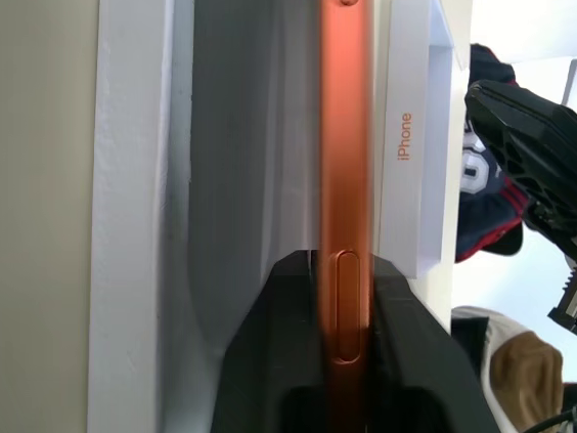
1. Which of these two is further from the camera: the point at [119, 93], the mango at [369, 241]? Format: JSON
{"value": null}
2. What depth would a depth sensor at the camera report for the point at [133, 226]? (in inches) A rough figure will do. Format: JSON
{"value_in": 4}
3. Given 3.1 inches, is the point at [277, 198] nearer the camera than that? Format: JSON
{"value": false}
